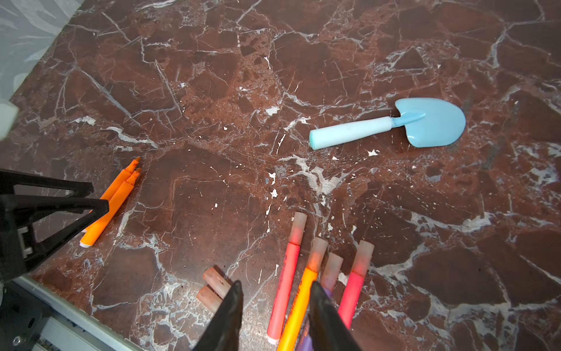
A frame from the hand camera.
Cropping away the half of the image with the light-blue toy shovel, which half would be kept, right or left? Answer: left
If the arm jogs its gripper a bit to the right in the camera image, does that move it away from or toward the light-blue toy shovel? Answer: toward
